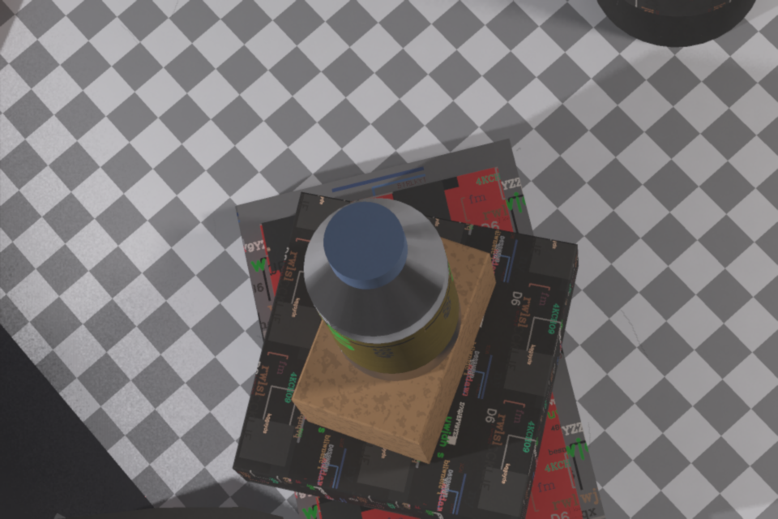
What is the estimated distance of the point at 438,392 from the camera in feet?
2.690

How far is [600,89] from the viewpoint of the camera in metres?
0.974

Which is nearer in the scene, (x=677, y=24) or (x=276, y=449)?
(x=276, y=449)

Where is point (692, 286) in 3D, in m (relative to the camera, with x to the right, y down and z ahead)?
(0.146, 0.013, 0.943)

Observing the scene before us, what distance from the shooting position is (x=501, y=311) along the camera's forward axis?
0.877m

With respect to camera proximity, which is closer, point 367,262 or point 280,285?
point 367,262

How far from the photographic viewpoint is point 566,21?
3.235 ft

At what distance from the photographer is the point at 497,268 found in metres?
0.883

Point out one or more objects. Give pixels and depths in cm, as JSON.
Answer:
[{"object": "bottle", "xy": [384, 288], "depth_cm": 72.8}]

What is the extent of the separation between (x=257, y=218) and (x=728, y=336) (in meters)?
0.234

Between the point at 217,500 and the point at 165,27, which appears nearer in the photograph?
the point at 217,500

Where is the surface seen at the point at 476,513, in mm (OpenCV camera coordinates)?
(38, 111, 854)

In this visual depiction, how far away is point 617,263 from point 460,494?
0.519ft

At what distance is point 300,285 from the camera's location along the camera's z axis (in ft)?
2.922

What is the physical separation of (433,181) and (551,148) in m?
0.064

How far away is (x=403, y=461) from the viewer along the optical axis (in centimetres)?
86.4

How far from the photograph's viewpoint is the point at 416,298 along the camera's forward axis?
0.738m

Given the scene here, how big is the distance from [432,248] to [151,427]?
262 mm
